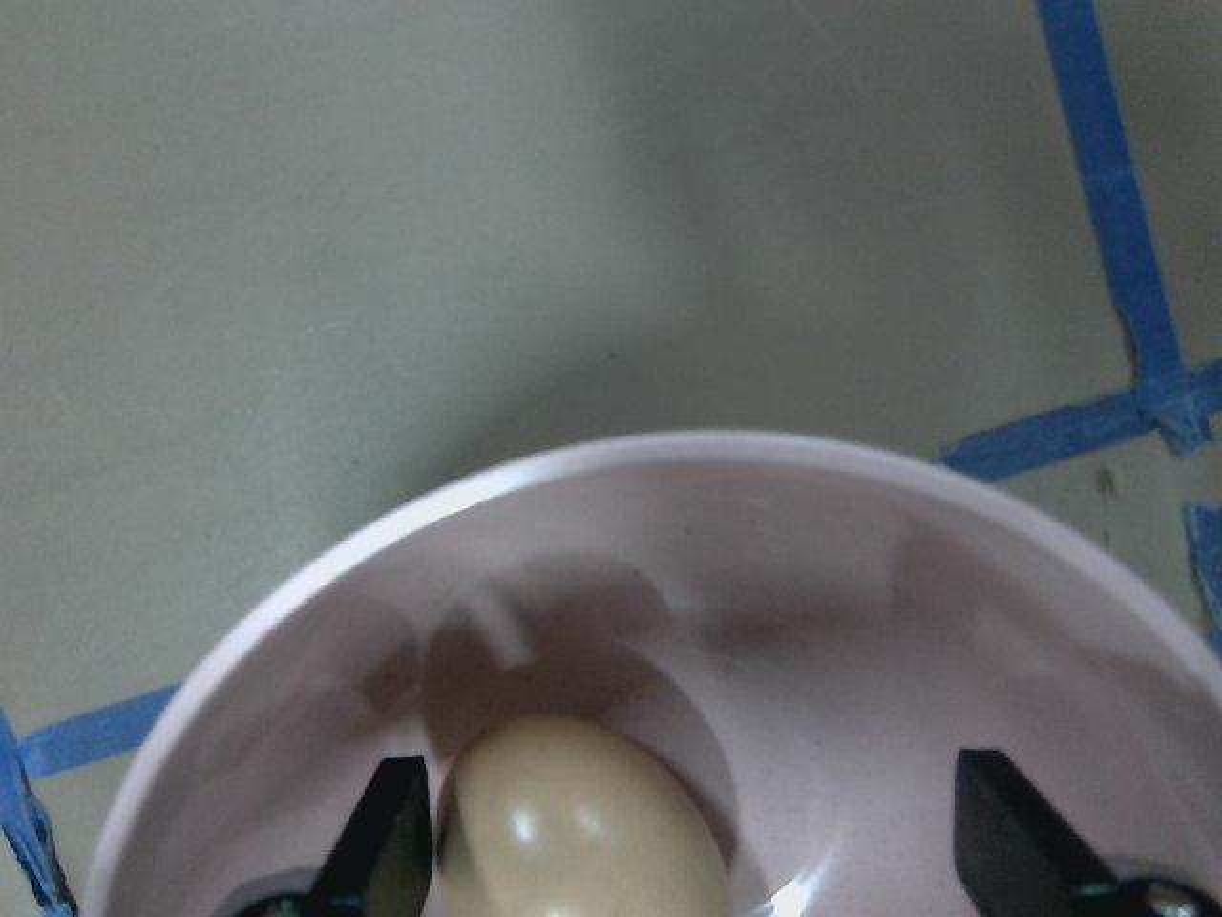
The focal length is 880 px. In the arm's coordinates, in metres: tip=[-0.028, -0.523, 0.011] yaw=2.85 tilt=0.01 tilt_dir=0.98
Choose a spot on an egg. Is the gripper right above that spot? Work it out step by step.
Egg: pixel (585, 820)
Spot straight below the gripper: (684, 778)
Offset right in the picture ≈ -0.017 m
Offset up in the picture ≈ 0.003 m
Picture right, in the arm's axes = (cos(yaw), sin(yaw)) = (cos(2.85), sin(2.85)) = (-0.958, 0.287)
Picture up, in the arm's axes = (-sin(yaw), cos(yaw)) = (-0.287, -0.958)
Move = offset right × picture right + offset up × picture up = -0.017 × (-0.958, 0.287) + 0.003 × (-0.287, -0.958) = (0.015, -0.008) m
Target = tip + move = (-0.028, -0.523) + (0.015, -0.008) = (-0.013, -0.531) m
Distance to move = √(0.015² + (-0.008)²) = 0.017 m
Lined up (within 0.02 m)? 0.017 < 0.02, so yes
